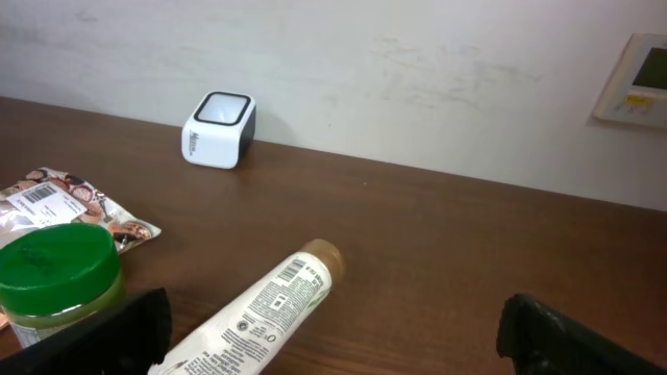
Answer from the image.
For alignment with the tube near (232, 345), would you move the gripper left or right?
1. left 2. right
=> 1. left
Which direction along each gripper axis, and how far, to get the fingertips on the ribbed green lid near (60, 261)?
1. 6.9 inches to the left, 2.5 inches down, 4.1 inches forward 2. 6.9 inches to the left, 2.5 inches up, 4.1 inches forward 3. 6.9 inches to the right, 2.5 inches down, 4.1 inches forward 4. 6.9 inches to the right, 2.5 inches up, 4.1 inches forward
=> 1. 6.9 inches to the left, 2.5 inches down, 4.1 inches forward
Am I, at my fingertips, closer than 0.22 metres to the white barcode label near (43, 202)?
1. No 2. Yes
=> 1. No
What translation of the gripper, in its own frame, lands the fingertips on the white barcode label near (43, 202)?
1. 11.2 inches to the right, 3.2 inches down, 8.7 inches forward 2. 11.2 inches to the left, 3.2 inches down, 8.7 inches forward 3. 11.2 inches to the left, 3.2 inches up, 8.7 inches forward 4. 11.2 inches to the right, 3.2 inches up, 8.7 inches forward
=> 2. 11.2 inches to the left, 3.2 inches down, 8.7 inches forward
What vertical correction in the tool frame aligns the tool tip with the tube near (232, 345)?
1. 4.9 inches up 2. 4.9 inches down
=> 2. 4.9 inches down
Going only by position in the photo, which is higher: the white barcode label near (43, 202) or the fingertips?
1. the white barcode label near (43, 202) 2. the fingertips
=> 1. the white barcode label near (43, 202)
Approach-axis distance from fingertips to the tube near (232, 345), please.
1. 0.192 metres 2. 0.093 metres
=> 2. 0.093 metres
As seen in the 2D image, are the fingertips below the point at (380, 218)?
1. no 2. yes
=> 2. yes
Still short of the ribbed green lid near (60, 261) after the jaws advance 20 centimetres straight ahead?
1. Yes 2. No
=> 2. No
